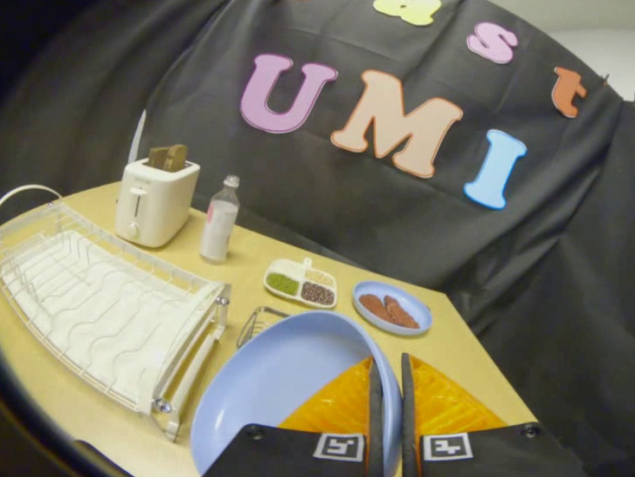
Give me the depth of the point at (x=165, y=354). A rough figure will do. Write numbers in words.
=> twenty-four centimetres
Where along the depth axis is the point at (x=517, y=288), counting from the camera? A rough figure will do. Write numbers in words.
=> ninety centimetres
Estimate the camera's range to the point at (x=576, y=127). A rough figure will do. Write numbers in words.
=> seventy-one centimetres
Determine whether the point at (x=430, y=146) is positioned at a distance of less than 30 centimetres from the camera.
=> no
